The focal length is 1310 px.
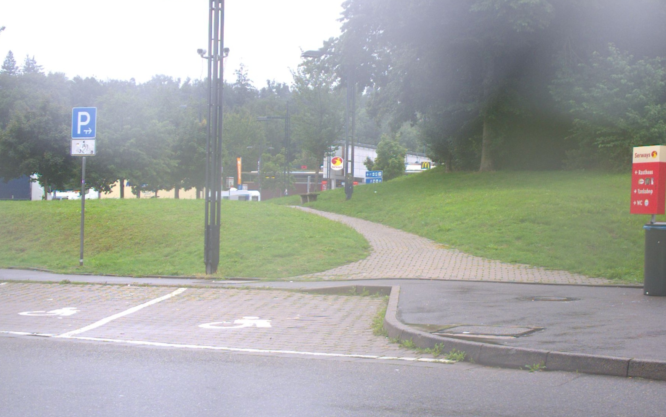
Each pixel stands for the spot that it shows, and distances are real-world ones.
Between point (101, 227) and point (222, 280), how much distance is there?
7.41 metres

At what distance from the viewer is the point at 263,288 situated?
20.2 m

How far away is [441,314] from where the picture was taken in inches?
594

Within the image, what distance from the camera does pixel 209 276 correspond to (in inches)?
899

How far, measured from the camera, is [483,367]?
11.9 metres

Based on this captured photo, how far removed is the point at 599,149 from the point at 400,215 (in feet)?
32.2

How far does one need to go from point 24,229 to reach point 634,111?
65.1 feet

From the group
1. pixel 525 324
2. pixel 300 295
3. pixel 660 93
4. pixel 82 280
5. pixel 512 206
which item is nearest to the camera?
pixel 525 324

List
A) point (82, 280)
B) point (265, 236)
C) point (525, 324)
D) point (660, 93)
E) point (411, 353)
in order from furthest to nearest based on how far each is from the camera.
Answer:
1. point (660, 93)
2. point (265, 236)
3. point (82, 280)
4. point (525, 324)
5. point (411, 353)

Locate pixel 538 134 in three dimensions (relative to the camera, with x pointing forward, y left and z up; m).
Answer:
(49.85, -7.84, 2.80)

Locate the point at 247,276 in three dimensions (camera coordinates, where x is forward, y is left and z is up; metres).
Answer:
(22.76, 1.49, -1.17)

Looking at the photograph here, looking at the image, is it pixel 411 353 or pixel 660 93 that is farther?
pixel 660 93

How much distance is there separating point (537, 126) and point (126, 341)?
3818 cm

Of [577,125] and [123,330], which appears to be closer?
[123,330]

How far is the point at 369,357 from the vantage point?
41.2 feet

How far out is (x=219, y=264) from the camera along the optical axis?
23.2 metres

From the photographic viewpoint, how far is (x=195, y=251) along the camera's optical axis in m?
26.4

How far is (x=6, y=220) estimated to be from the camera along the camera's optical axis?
31.4 m

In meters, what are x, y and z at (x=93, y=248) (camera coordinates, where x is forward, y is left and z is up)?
(28.04, 5.14, -0.86)

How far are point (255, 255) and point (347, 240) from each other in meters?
2.25

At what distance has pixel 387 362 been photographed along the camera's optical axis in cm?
1224

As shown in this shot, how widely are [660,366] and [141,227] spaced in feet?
63.4

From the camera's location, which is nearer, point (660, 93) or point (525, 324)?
point (525, 324)
